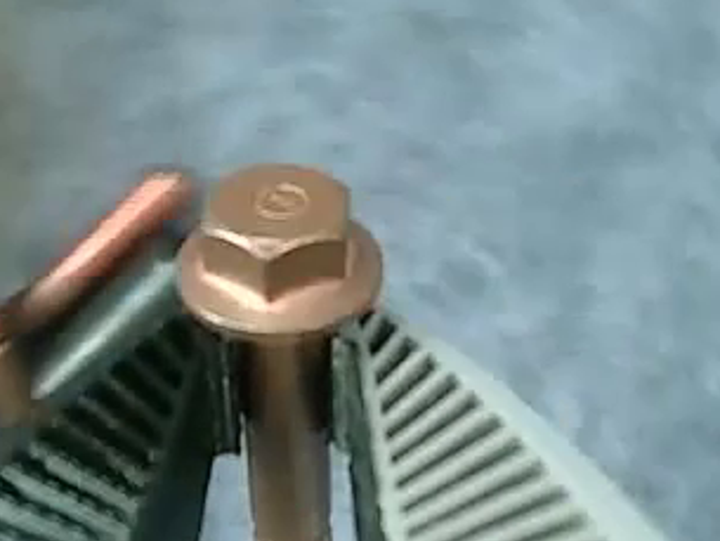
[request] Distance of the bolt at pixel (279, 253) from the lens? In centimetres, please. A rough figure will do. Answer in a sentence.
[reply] The bolt at pixel (279, 253) appears at a camera distance of 11 cm.
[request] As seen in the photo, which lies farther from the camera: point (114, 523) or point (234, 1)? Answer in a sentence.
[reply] For point (114, 523) versus point (234, 1), the deeper object is point (234, 1).
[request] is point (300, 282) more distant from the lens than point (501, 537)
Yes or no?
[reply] Yes.
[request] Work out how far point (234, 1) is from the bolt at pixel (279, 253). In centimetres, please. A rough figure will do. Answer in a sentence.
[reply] The segment joining point (234, 1) and the bolt at pixel (279, 253) has a length of 9 cm.
